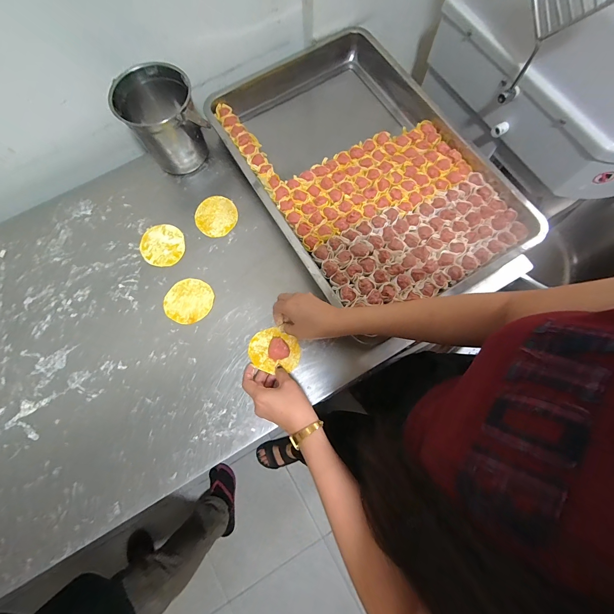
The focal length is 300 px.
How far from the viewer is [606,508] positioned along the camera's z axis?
0.477ft

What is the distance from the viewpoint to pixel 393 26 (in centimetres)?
74.8

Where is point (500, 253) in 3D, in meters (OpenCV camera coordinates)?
(0.333, -0.092, 0.517)

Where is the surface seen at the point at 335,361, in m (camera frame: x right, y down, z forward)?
(0.049, 0.094, 0.513)

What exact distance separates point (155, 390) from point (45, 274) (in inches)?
12.42

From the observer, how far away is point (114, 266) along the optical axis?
0.56 meters

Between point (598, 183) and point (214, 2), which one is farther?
point (598, 183)

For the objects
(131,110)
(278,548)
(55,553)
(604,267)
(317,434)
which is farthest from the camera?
(278,548)

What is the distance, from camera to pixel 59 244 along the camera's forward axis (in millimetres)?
574

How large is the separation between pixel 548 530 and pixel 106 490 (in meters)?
0.56

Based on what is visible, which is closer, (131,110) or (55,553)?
(55,553)

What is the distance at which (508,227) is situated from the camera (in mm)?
524

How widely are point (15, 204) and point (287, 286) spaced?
0.56 metres

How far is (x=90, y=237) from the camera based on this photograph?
1.885 feet

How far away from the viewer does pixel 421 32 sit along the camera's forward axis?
764 mm

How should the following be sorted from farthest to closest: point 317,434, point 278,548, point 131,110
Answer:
1. point 278,548
2. point 131,110
3. point 317,434

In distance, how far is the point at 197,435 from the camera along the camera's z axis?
1.566 ft

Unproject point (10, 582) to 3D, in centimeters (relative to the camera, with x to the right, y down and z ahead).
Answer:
(-41.9, 39.0, 42.5)

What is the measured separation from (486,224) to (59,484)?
2.687 ft

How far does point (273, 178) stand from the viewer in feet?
1.87

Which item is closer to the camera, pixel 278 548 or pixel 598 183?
pixel 598 183

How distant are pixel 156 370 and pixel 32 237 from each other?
0.37m

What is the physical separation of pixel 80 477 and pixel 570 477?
1.995 feet
